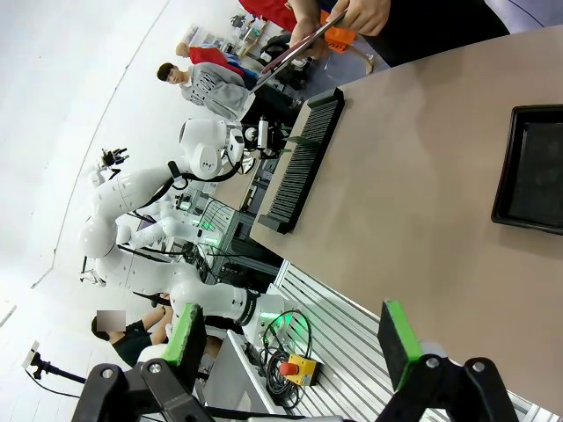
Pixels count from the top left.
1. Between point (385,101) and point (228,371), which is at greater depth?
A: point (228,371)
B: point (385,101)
A
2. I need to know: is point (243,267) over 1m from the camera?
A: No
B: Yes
B
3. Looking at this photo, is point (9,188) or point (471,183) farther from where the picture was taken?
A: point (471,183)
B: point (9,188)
B
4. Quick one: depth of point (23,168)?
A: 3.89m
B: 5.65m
A
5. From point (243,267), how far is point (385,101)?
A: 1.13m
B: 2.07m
B
